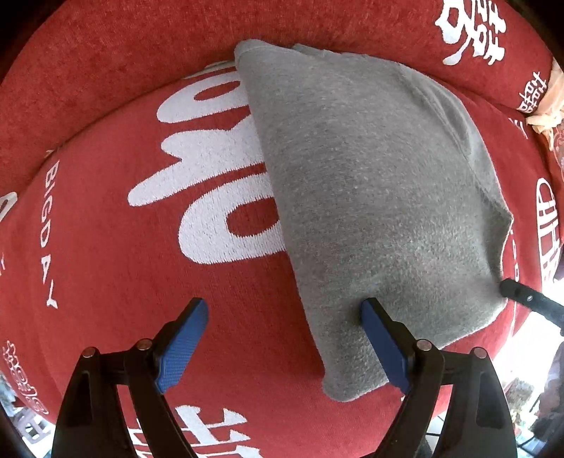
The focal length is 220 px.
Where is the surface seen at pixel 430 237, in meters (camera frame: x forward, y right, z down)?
(0.117, 0.095, 0.000)

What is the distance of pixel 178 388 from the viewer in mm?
118

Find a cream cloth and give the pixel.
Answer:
[546,105]

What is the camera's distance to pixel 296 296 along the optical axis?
139 millimetres

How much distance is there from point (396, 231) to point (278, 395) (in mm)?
134

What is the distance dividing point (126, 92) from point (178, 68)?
0.061 m

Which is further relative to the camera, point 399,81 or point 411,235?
point 399,81

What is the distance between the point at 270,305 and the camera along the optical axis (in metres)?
0.137

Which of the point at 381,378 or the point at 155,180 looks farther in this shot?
the point at 155,180

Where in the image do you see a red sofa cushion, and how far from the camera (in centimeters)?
(105, 246), 13.2 centimeters

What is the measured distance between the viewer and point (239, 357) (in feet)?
0.421

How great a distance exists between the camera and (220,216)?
0.470 ft

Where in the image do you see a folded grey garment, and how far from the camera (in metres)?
(370, 183), 0.123 metres

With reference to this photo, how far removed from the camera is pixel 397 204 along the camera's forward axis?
12.1 cm

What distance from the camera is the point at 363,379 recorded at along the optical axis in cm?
9.8

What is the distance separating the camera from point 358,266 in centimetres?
11.2

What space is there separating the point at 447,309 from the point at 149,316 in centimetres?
20.6

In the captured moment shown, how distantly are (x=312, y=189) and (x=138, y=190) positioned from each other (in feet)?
0.445

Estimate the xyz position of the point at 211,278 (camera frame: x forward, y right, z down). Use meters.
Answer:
(0.136, -0.047, 0.027)

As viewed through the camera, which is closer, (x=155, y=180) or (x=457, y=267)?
(x=457, y=267)
